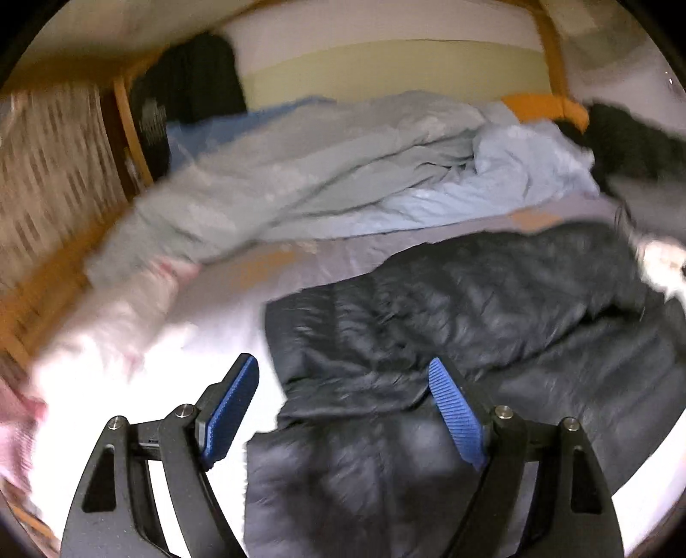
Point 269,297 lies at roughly 17.1 in from the camera.
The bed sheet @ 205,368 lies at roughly 12.6 in from the camera.
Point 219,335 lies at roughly 14.8 in from the camera.
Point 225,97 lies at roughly 29.9 in from the camera.
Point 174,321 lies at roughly 17.4 in from the camera.
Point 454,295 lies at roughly 10.9 in from the camera.
